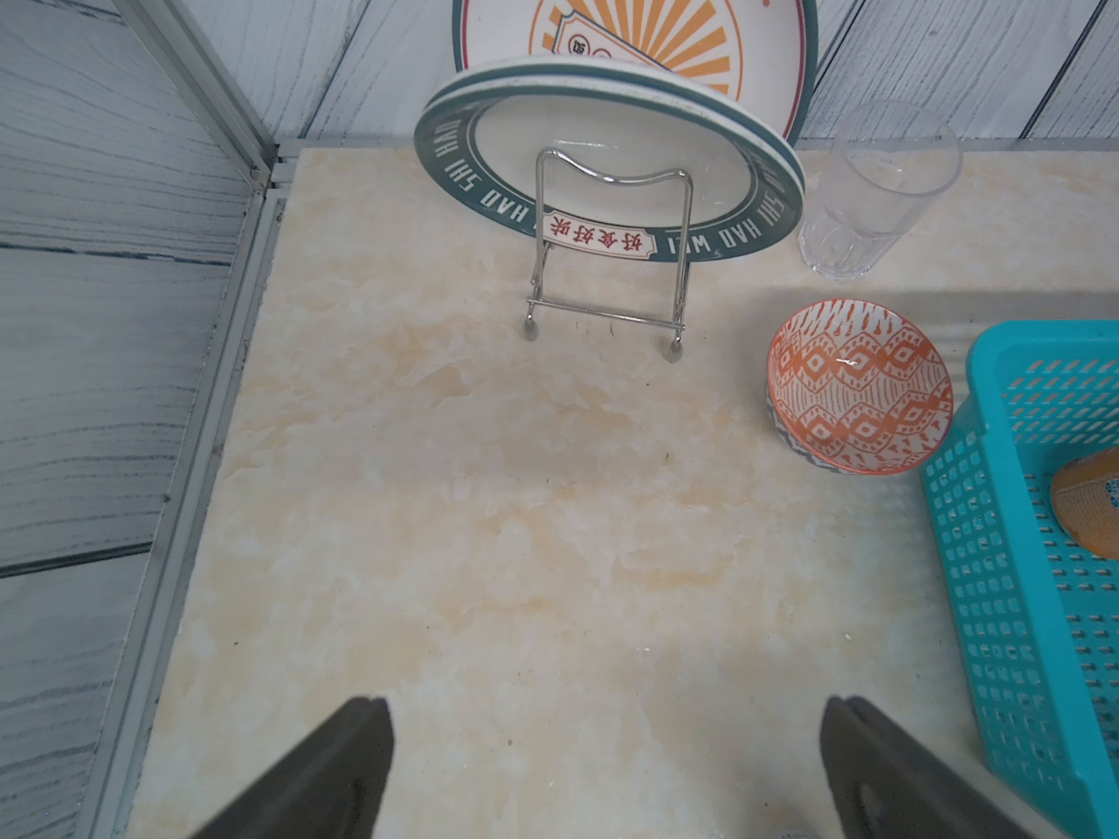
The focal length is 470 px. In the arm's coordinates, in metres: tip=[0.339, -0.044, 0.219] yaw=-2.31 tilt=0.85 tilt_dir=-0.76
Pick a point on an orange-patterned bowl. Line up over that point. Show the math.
Orange-patterned bowl: at (858, 377)
Spot straight below the gripper: (583, 667)
Offset right in the picture ≈ 0.196 m
Offset up in the picture ≈ 0.179 m
Picture right, in the arm's axes = (cos(yaw), sin(yaw)) = (cos(-2.31), sin(-2.31)) = (-0.674, -0.739)
Picture up, in the arm's axes = (-sin(yaw), cos(yaw)) = (0.739, -0.674)
Move = offset right * picture right + offset up * picture up = 0.196 * (-0.674, -0.739) + 0.179 * (0.739, -0.674) = (0.000, -0.265) m
New position = tip + move = (0.339, -0.044) + (0.000, -0.265) = (0.339, -0.309) m
Length of the move = sqrt(0.000^2 + (-0.265)^2) = 0.265 m
Lined up to begin with (within 0.02 m)? 0.265 >= 0.02, so no
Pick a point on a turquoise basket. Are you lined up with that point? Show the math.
Turquoise basket: at (1105, 651)
Spot straight below the gripper: (583, 667)
Offset right in the picture ≈ 0.332 m
Offset up in the picture ≈ 0.008 m
Picture right, in the arm's axes = (cos(yaw), sin(yaw)) = (cos(-2.31), sin(-2.31)) = (-0.674, -0.739)
Picture up, in the arm's axes = (-sin(yaw), cos(yaw)) = (0.739, -0.674)
Move = offset right * picture right + offset up * picture up = 0.332 * (-0.674, -0.739) + 0.008 * (0.739, -0.674) = (-0.218, -0.251) m
New position = tip + move = (0.339, -0.044) + (-0.218, -0.251) = (0.121, -0.295) m
Length of the move = sqrt((-0.218)^2 + (-0.251)^2) = 0.332 m
Lined up (within 0.02 m)? 0.332 >= 0.02, so no
